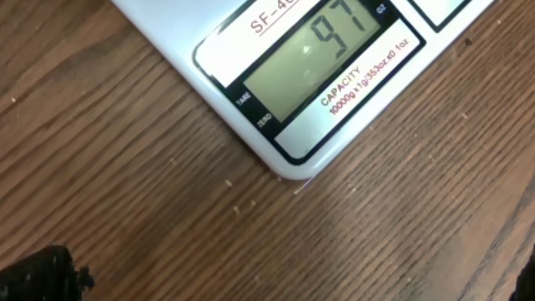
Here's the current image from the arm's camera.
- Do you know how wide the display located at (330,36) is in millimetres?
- 19 millimetres.
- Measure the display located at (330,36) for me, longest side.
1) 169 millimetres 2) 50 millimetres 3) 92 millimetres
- 2
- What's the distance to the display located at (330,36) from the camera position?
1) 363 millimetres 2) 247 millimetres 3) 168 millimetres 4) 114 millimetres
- 3
